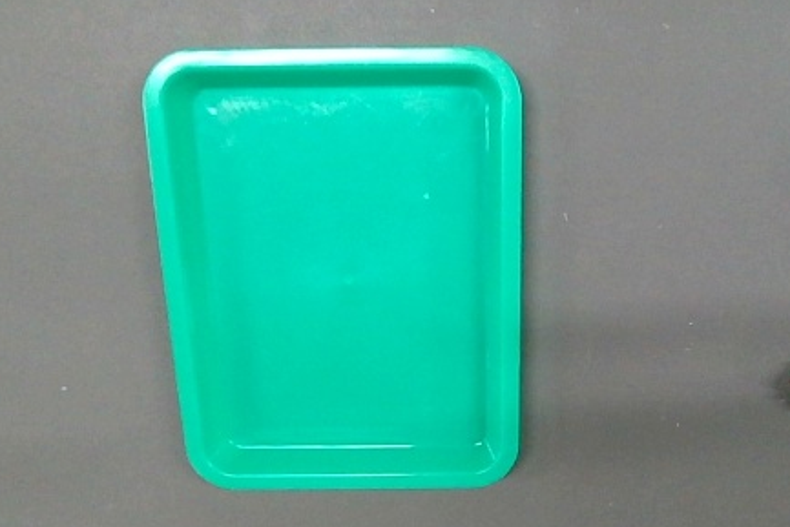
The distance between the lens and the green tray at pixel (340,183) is 530 millimeters.
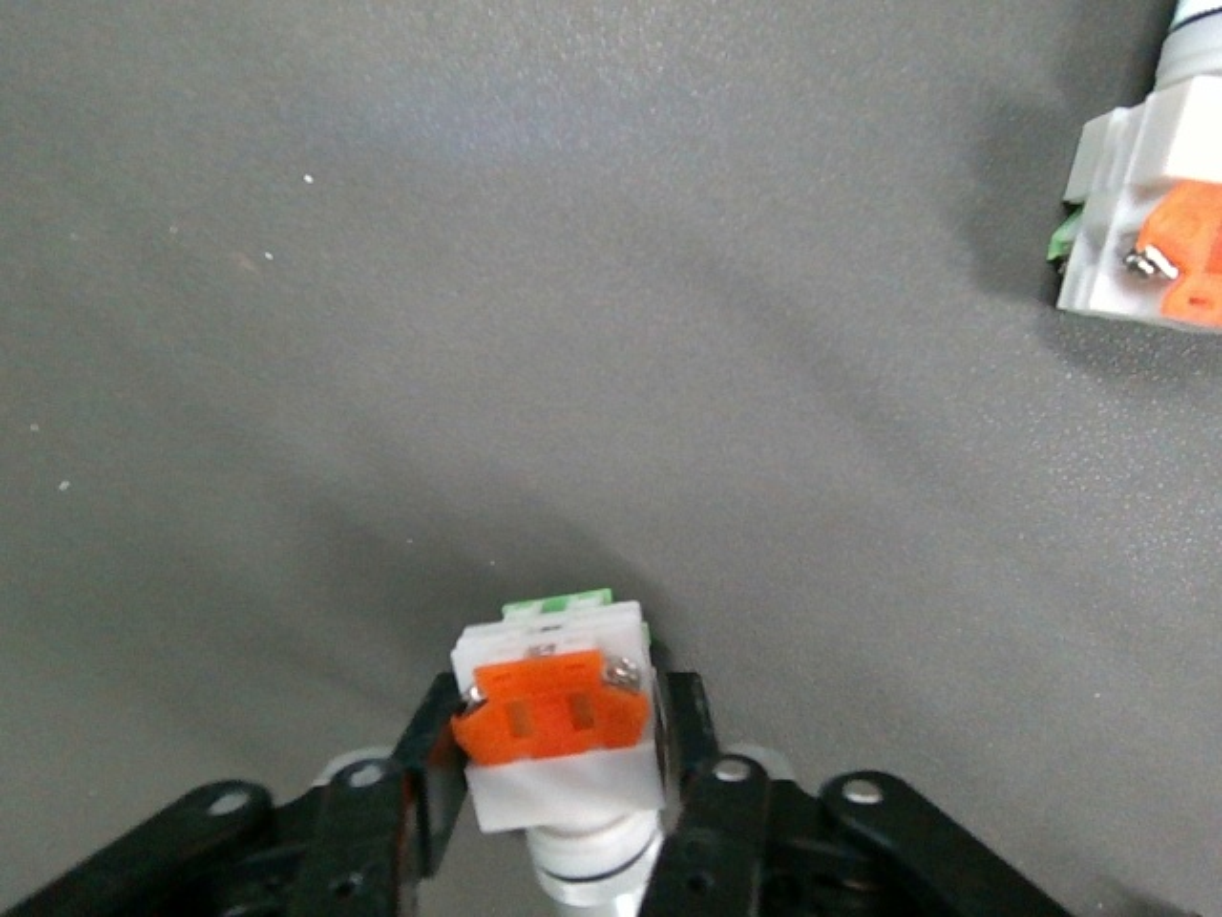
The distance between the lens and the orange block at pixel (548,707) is 131 millimeters.
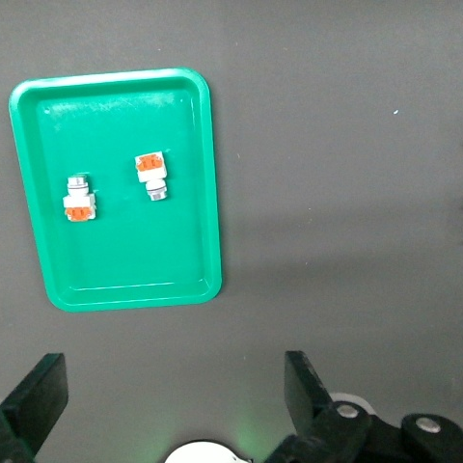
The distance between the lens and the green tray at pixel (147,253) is 571 millimeters.
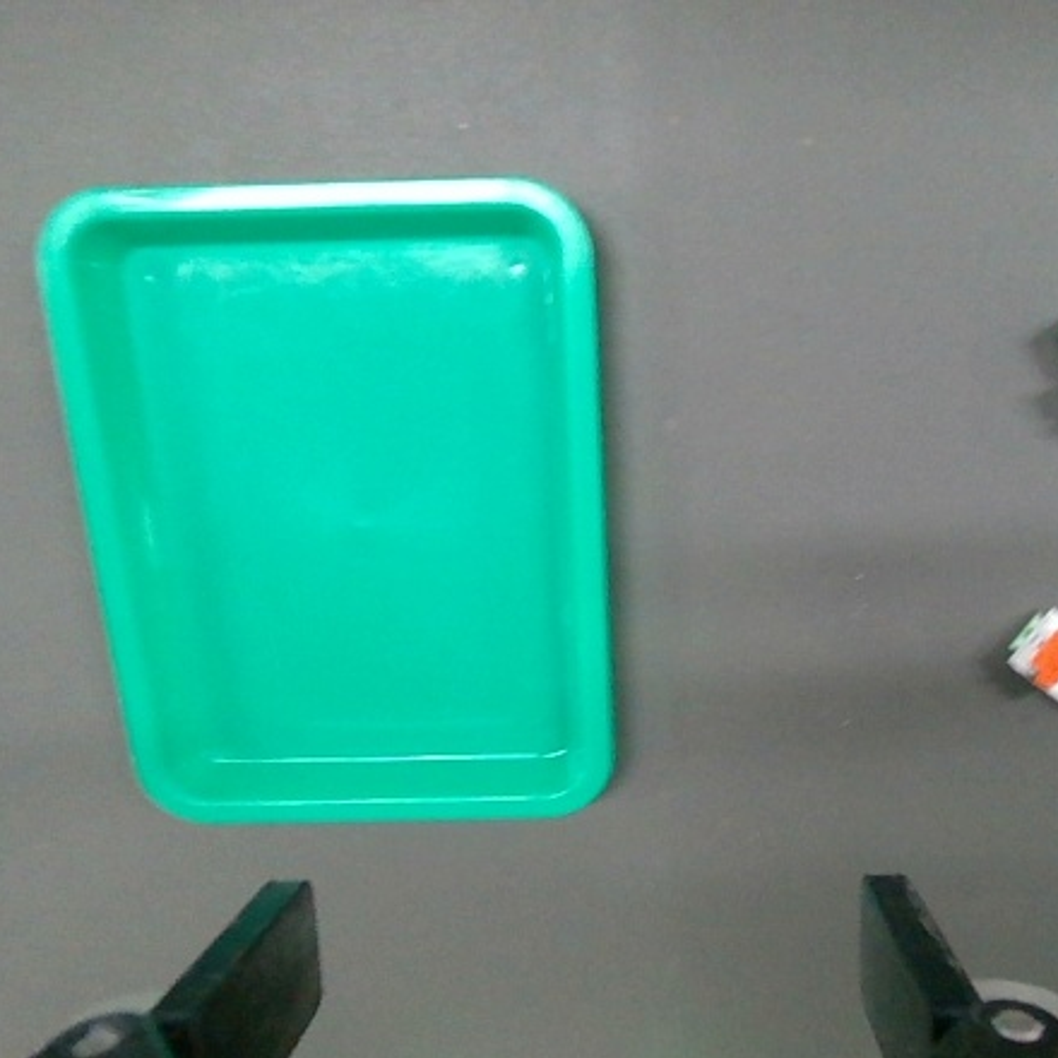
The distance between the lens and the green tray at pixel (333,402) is 483 millimeters.
